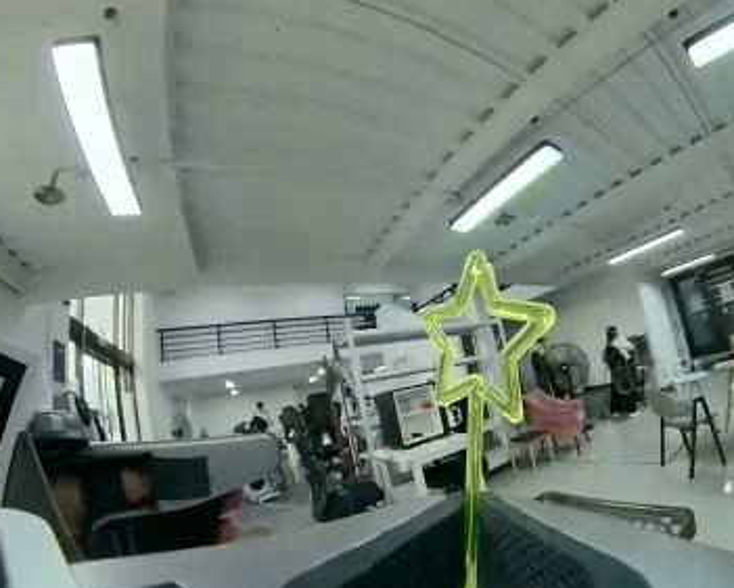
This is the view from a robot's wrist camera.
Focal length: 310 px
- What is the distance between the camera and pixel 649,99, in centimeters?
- Roughly 150.8cm from the viewpoint.
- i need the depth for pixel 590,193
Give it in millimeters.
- The camera is 2668mm from pixel 590,193.
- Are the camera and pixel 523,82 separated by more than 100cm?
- Yes.
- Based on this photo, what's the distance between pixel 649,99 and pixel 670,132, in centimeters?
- That's roughly 55.1cm.
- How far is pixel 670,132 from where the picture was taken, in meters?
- 1.725m.
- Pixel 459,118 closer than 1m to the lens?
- No.
